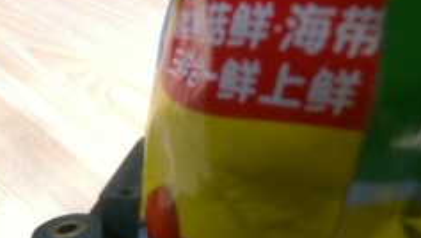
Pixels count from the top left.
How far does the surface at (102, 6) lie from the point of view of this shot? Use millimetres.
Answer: 439 millimeters
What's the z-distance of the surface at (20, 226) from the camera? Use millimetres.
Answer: 189 millimeters
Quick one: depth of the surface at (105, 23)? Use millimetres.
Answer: 402 millimeters
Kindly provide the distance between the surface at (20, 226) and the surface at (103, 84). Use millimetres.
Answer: 142 millimeters
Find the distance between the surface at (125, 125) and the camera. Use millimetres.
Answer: 267 millimeters
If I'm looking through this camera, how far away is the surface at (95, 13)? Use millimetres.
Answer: 421 millimeters
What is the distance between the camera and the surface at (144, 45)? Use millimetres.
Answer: 373 millimeters
